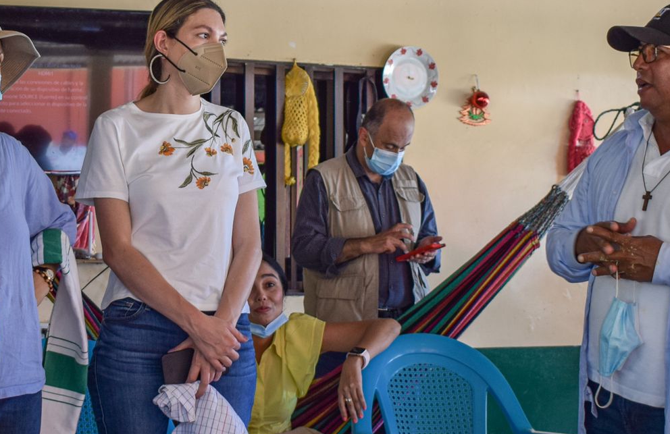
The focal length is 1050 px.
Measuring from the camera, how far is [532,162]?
483 centimetres

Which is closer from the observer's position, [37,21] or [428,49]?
[37,21]

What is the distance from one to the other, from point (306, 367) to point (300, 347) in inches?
2.4

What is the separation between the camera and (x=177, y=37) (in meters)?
2.12

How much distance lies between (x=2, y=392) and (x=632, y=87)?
151 inches

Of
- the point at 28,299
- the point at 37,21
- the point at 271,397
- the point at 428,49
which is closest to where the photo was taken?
the point at 28,299

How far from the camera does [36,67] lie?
12.9 feet

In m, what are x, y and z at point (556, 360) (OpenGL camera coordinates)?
(1.00, -0.65, -4.77)

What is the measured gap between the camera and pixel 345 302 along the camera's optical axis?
11.3 feet

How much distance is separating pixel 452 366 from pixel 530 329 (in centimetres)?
188

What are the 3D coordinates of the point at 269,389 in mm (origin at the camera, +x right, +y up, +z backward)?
(-182, -479, -2891)

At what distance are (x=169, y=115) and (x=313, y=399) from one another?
121 centimetres

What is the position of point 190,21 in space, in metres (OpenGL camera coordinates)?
(-0.30, 0.40, -2.13)

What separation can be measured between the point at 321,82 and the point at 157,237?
2.60 metres

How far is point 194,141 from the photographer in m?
2.06

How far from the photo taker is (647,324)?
2.08 meters

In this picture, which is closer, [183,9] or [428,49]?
[183,9]

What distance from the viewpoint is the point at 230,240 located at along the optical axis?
82.4 inches

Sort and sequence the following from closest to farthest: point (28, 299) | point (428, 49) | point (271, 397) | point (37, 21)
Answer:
point (28, 299) → point (271, 397) → point (37, 21) → point (428, 49)

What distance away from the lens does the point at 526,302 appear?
189 inches

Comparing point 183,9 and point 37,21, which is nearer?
point 183,9

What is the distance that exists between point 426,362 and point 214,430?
1.23 m

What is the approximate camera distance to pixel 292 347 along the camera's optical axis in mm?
2947
